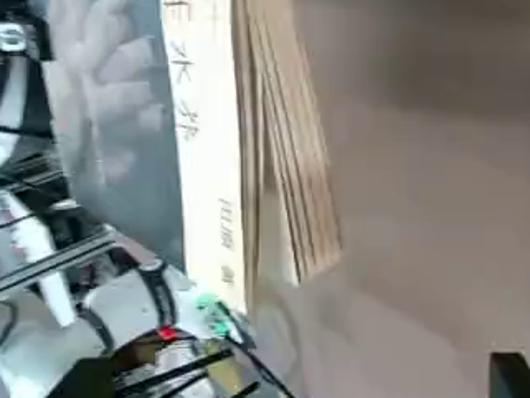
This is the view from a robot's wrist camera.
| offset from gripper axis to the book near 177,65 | 6 centimetres to the left; 7 centimetres up. |
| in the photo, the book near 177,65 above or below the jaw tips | Above. |
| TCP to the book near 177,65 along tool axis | 13 centimetres. |
